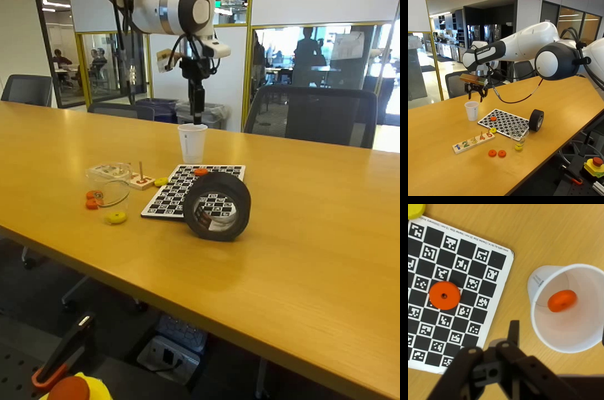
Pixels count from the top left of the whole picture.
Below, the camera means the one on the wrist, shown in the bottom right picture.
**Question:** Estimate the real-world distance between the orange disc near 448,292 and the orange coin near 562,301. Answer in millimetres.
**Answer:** 149 millimetres

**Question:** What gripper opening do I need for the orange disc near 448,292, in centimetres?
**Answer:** 3.8 centimetres

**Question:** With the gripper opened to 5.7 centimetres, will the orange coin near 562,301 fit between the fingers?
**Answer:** Yes

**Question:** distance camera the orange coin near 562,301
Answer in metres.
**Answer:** 0.274 metres

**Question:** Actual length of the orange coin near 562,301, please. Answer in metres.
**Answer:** 0.042 metres

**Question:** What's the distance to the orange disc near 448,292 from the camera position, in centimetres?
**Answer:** 25.1 centimetres

